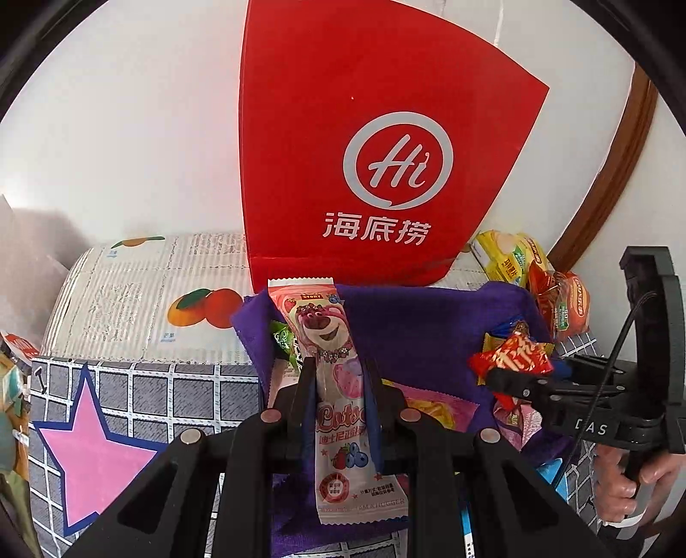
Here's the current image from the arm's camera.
Checking the spot at pixel (528,177) against the pink bear-print snack bar at (324,326), the farther from the camera turns out to be the spot at pixel (528,177).
Of the checked sheet at (129,386) and the purple cloth at (420,326), the one with the larger depth is the purple cloth.
The spot at pixel (176,376) lies at roughly 18.9 centimeters from the camera.
The red packet at (515,359) has a depth from the camera of 17.5 centimeters.
